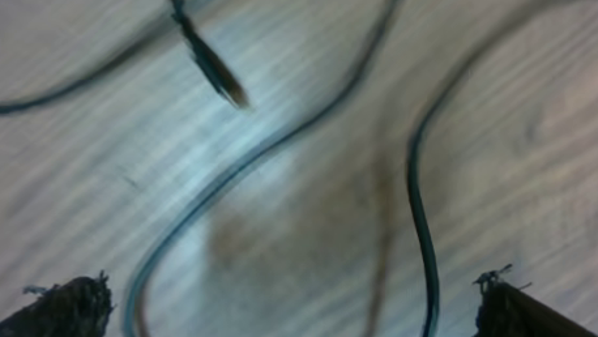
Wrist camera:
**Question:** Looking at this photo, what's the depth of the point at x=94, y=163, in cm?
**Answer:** Somewhere near 19.1 centimeters.

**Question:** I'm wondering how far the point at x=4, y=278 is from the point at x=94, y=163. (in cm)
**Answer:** Around 6.7 centimeters, point to point.

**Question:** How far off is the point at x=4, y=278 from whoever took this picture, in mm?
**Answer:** About 193 millimeters.

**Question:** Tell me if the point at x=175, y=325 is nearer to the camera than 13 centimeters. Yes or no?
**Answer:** no

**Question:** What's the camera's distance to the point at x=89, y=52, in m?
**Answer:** It's 0.188 meters away.

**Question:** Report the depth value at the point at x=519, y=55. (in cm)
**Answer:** It's roughly 18.7 centimeters from the lens.

